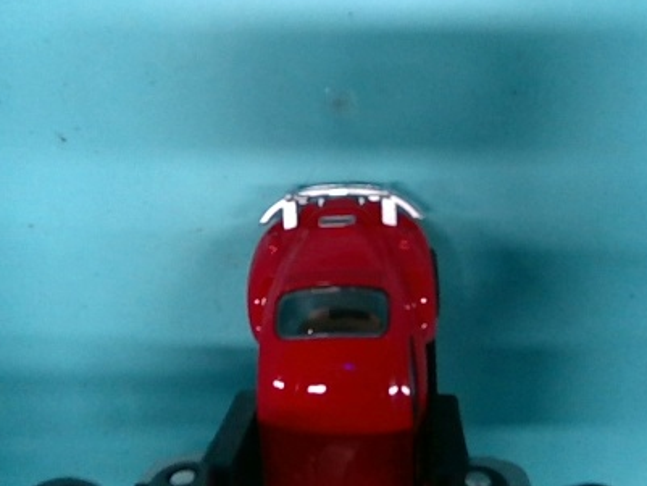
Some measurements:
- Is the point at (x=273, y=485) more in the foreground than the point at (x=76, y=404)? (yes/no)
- Yes.
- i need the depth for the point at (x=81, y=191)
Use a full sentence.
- The point at (x=81, y=191) appears at a camera distance of 0.172 metres.
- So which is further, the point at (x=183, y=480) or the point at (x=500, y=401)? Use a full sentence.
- Comparing the point at (x=183, y=480) with the point at (x=500, y=401), the object at greater depth is the point at (x=500, y=401).
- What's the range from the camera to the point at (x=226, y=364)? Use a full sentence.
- The picture puts the point at (x=226, y=364) at a depth of 0.191 metres.
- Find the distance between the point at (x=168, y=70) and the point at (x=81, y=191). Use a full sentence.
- The Euclidean distance from the point at (x=168, y=70) to the point at (x=81, y=191) measures 0.041 metres.
